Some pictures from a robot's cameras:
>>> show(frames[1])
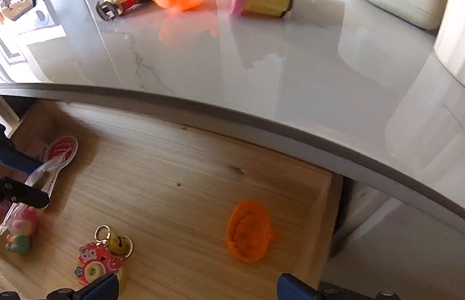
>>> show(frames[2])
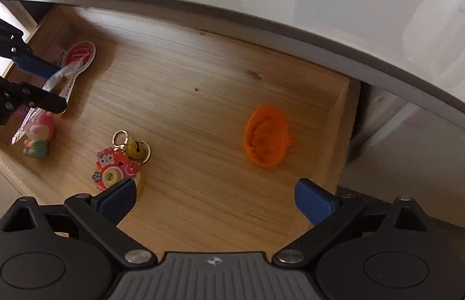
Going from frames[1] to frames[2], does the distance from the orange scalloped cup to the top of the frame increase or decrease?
decrease

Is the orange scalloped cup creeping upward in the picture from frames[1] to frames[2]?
yes

